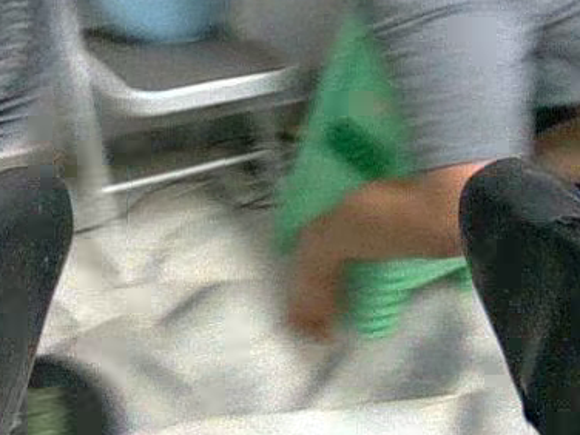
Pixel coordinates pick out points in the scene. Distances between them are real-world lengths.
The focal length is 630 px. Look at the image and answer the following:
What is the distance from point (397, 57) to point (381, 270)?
360 millimetres

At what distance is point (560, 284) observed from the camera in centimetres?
7.8

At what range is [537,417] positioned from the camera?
0.084 meters

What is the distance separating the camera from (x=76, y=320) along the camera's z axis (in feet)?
3.550

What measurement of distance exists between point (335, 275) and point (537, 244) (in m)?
0.997

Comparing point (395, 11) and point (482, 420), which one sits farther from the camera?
point (482, 420)

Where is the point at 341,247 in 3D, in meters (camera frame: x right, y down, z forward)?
(0.076, 0.045, 0.971)

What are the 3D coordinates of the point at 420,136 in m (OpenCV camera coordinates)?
(0.165, -0.105, 0.818)

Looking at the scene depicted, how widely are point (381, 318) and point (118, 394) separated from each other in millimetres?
462

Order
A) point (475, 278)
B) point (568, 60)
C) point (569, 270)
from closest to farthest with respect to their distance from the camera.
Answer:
point (569, 270) < point (475, 278) < point (568, 60)

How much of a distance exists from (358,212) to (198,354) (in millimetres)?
386

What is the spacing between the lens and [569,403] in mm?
77

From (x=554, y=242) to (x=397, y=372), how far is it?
42.31 inches

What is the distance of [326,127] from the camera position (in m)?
1.123

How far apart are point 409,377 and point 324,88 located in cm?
51.5

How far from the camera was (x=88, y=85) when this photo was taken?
42.87 inches

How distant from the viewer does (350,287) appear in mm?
1108

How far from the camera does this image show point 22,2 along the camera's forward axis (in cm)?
52.0

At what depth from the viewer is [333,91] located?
1098 millimetres

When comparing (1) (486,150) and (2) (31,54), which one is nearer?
(2) (31,54)

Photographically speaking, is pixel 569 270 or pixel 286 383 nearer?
pixel 569 270

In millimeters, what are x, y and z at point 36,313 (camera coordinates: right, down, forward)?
(-35, 13, 85)

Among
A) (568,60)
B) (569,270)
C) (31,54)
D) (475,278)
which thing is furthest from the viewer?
(568,60)
